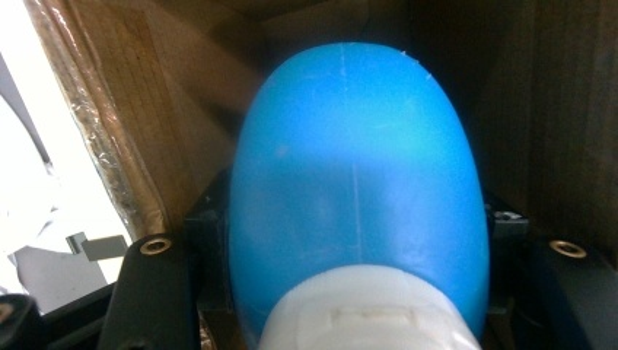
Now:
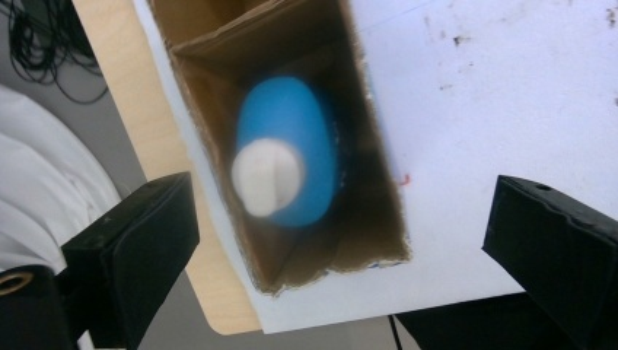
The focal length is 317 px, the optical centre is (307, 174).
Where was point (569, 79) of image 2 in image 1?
out of view
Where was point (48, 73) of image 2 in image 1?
out of view
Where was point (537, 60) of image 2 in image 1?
out of view
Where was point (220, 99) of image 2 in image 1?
[176, 72]
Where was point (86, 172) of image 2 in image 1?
out of view
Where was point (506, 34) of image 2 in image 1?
out of view
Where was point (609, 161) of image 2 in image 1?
out of view
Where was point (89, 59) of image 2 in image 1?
out of view
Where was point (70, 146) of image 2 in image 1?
out of view
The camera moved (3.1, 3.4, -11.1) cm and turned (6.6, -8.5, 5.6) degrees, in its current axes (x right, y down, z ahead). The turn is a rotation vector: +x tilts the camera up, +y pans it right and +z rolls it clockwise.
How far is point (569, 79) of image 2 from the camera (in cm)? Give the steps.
Same point in image 1: out of view, so can't triangulate
Depth by eye ≈ 26.9 cm
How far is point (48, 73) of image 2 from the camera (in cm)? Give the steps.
Same point in image 1: out of view, so can't triangulate
Depth by eye ≈ 110.9 cm
